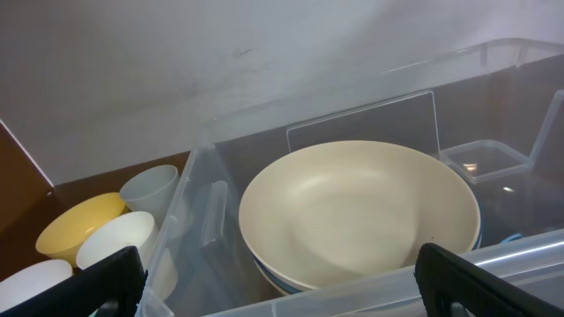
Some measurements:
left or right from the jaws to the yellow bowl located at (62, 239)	left
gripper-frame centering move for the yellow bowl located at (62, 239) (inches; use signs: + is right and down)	[-12.4, 8.1]
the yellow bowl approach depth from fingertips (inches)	9.4
